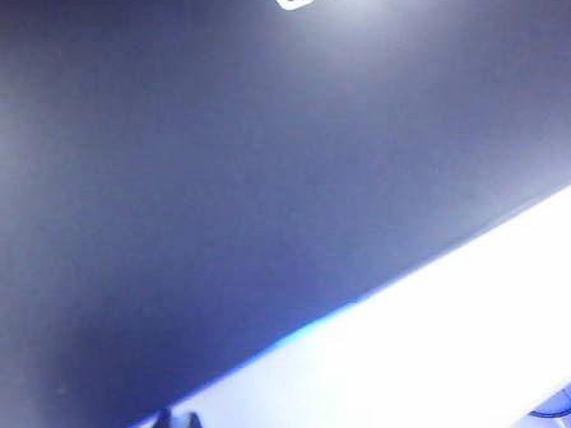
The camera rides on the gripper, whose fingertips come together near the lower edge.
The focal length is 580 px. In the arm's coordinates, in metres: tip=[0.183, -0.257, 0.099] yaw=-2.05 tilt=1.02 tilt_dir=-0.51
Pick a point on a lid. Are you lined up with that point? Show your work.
Lid: pixel (137, 134)
Spot straight below the gripper: (179, 423)
Offset right in the picture ≈ -0.014 m
Offset up in the picture ≈ 0.062 m
Picture right, in the arm's axes = (cos(yaw), sin(yaw)) = (cos(-2.05), sin(-2.05)) = (-0.461, -0.887)
Picture up, in the arm's axes = (-sin(yaw), cos(yaw)) = (0.887, -0.461)
Move = offset right · picture right + offset up · picture up = -0.014 · (-0.461, -0.887) + 0.062 · (0.887, -0.461) = (0.061, -0.016) m
Target = tip + move = (0.183, -0.257) + (0.061, -0.016) = (0.244, -0.273) m
Distance to move = √(0.061² + (-0.016)²) = 0.063 m
Lined up (within 0.02 m)? 0.063 ≥ 0.02, so no
